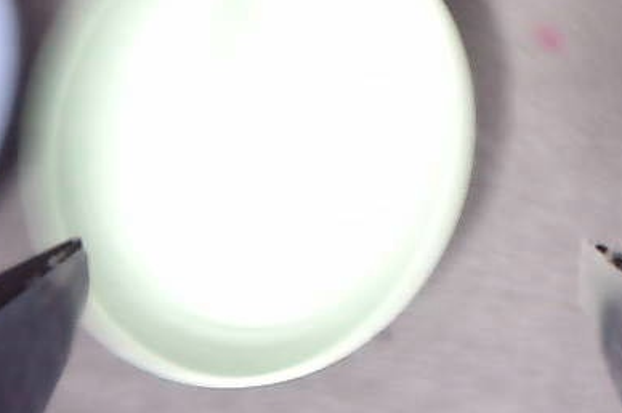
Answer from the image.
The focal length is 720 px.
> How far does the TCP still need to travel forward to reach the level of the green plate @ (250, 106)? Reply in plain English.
Around 18.8 centimetres forward.
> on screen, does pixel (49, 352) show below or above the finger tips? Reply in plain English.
In the shot, pixel (49, 352) is below the finger tips.
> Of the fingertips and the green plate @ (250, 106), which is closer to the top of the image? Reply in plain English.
The green plate @ (250, 106) is nearer the top of the image than the fingertips.
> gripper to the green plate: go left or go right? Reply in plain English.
Should be left.
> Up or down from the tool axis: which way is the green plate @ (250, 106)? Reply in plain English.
The gripper should go down.
